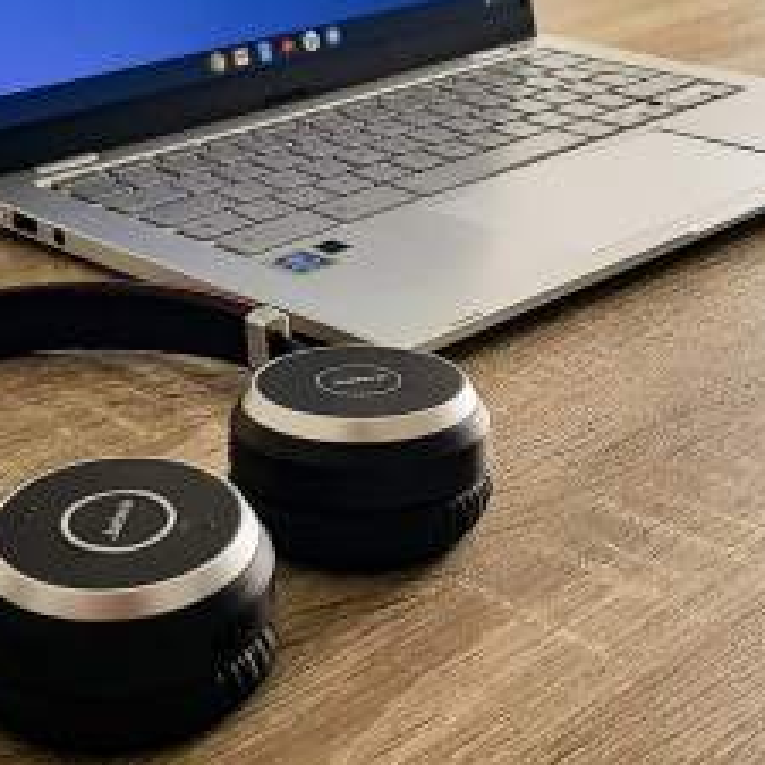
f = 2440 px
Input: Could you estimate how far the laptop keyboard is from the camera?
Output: 80.0 cm
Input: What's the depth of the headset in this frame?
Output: 50.1 cm
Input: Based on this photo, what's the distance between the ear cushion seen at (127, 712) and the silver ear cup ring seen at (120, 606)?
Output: 2.4 cm
